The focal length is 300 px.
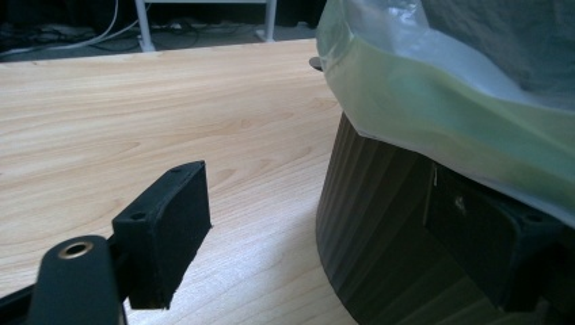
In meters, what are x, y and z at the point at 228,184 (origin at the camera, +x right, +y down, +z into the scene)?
(-0.051, 0.018, 0.252)

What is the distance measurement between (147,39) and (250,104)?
1.535 metres

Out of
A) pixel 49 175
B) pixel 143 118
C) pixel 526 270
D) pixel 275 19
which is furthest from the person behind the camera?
pixel 275 19

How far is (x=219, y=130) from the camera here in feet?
0.981

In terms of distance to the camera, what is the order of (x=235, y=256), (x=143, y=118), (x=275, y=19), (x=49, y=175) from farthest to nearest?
1. (x=275, y=19)
2. (x=143, y=118)
3. (x=49, y=175)
4. (x=235, y=256)

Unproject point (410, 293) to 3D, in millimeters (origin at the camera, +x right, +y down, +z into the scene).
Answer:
(56, 60, 135)

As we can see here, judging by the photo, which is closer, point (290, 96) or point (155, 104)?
point (155, 104)

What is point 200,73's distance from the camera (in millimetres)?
370

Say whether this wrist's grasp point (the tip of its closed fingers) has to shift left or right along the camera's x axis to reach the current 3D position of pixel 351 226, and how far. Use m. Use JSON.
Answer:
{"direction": "right", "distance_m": 0.027}

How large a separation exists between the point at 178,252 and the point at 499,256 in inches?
2.98

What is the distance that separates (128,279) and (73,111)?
293 mm

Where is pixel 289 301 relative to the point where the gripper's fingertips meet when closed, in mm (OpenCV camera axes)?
(-9, 83, 79)

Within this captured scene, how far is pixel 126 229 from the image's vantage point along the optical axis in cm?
6.3

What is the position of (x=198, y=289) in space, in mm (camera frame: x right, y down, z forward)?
(-57, 81, 188)

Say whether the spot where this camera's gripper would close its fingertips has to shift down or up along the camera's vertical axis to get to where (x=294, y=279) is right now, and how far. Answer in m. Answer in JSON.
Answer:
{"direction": "down", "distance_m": 0.073}

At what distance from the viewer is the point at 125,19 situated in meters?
1.638

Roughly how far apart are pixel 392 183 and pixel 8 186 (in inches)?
10.63

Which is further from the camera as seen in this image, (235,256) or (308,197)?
(308,197)

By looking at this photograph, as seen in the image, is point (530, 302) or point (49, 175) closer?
point (530, 302)

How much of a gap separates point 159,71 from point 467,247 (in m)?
0.377

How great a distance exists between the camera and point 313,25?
223.0cm

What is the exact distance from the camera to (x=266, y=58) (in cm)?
42.4

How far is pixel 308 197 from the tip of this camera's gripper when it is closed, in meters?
0.145

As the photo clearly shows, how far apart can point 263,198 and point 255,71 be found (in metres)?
0.213

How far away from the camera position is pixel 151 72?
35.5 centimetres

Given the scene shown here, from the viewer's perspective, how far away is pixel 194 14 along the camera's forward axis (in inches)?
74.34

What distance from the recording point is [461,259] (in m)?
0.076
